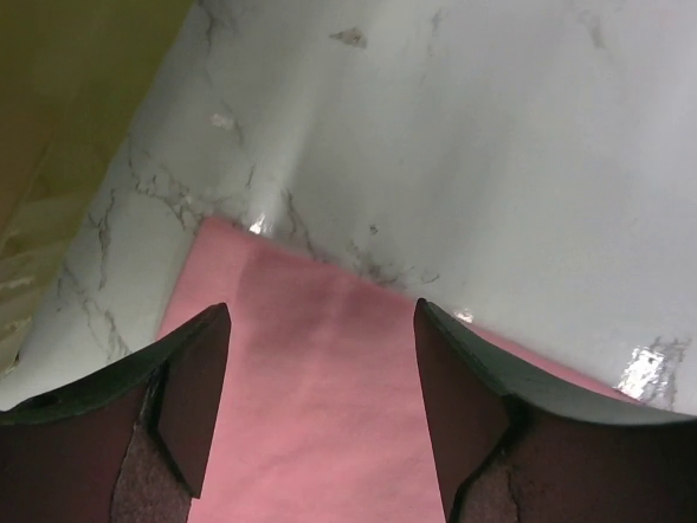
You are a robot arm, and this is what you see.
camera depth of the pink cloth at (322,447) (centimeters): 17.6
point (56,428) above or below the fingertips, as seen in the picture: below
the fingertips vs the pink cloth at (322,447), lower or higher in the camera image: higher
